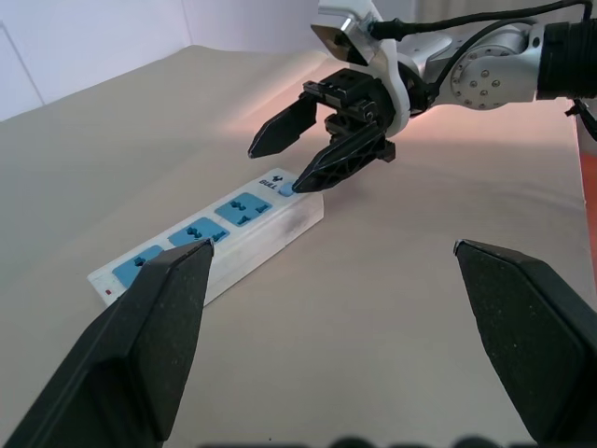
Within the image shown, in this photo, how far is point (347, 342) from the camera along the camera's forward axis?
0.219 m

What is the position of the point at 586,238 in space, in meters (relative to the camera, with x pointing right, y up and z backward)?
(0.217, -0.010, -0.274)

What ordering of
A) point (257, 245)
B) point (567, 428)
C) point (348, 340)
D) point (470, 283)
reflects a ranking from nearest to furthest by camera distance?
point (567, 428) → point (470, 283) → point (348, 340) → point (257, 245)

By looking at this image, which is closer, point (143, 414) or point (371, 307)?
point (143, 414)

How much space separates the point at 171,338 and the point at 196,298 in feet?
0.058

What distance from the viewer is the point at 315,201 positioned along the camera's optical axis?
11.67 inches

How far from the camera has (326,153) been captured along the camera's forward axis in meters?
0.265

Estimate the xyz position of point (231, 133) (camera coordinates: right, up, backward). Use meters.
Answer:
(-0.085, 0.117, -0.467)

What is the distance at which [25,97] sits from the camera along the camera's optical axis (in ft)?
1.931

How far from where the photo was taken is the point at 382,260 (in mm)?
270

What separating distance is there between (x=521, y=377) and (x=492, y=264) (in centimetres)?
2.4

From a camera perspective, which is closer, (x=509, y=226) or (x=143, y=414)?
(x=143, y=414)

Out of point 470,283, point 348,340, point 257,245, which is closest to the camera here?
point 470,283

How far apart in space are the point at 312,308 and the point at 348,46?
7.30 inches

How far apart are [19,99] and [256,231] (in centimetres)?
56.4

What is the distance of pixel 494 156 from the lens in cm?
37.4

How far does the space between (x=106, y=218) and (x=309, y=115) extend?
21.0cm

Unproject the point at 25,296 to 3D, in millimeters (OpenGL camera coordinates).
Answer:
(-204, -53, -270)

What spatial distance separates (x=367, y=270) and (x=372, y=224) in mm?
52

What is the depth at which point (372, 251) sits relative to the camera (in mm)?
279

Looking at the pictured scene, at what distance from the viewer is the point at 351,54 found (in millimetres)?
269

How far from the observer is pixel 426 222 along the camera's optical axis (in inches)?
11.80

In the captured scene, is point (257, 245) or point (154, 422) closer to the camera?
point (154, 422)
